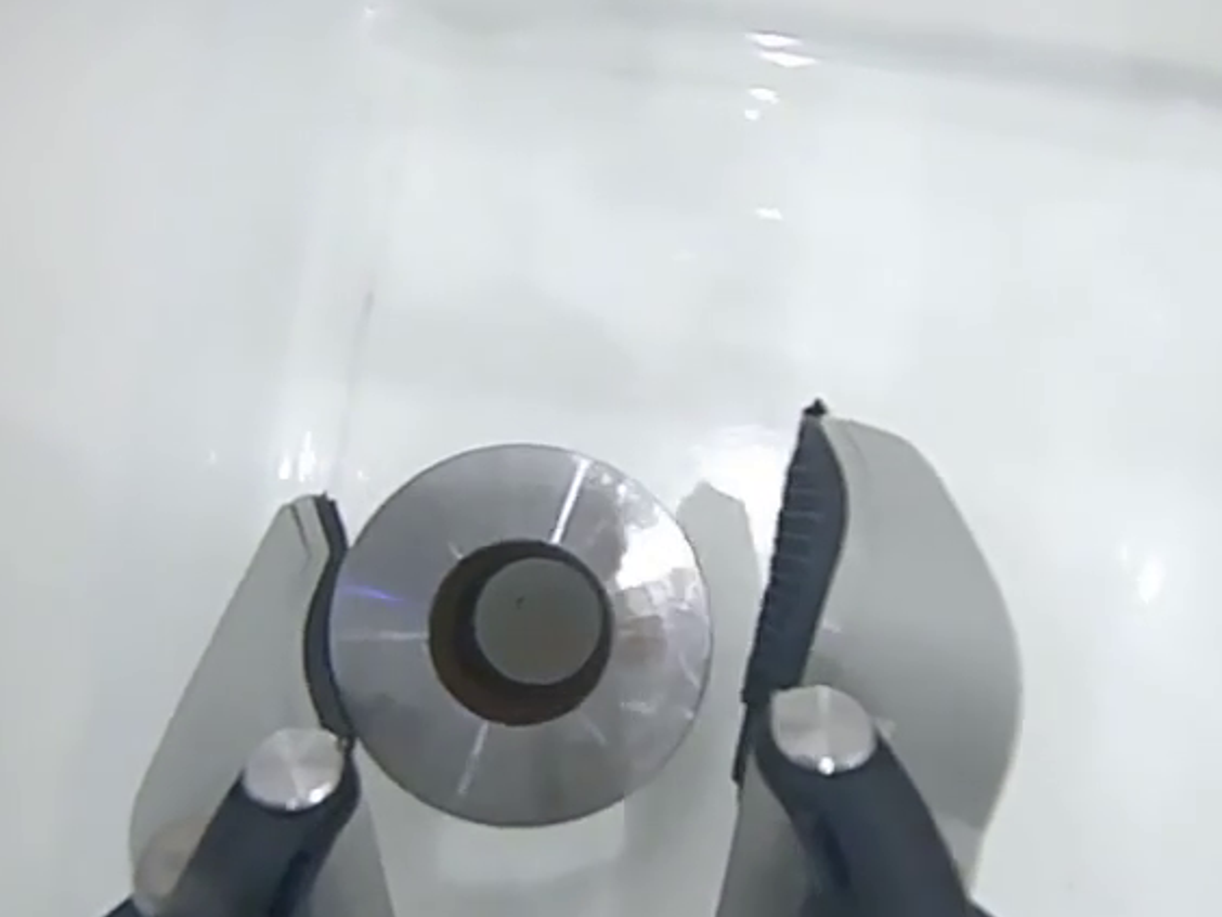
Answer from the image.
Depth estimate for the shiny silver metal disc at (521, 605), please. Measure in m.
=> It's about 0.101 m away.
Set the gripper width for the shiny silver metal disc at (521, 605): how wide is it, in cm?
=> Around 3.7 cm across.
